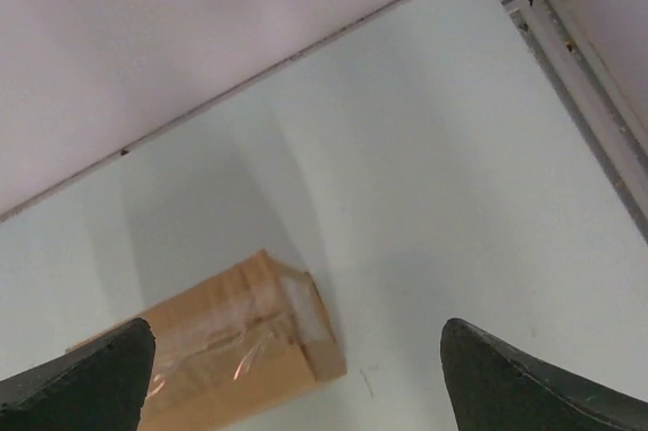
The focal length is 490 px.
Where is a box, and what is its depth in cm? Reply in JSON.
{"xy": [247, 349], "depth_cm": 31.8}
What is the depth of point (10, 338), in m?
0.530
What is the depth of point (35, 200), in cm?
55.4
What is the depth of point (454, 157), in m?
0.431
